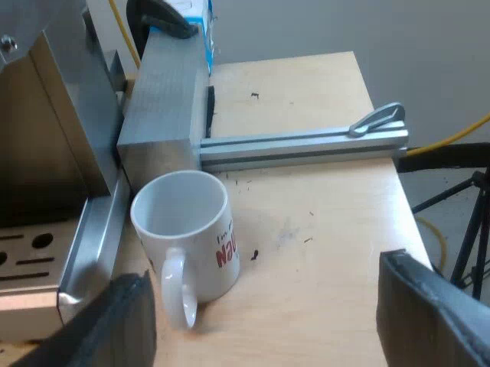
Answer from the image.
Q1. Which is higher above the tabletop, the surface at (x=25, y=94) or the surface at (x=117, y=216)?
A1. the surface at (x=25, y=94)

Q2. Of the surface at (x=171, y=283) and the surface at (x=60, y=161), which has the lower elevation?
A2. the surface at (x=171, y=283)

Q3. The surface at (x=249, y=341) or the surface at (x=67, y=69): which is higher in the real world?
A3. the surface at (x=67, y=69)

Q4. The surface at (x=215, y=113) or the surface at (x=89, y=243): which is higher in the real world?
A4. the surface at (x=89, y=243)

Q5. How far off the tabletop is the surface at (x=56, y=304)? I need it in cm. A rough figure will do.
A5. about 5 cm

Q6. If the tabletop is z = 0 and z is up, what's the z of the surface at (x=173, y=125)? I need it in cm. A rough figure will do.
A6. about 8 cm

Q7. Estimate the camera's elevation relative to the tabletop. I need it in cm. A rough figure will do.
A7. about 36 cm

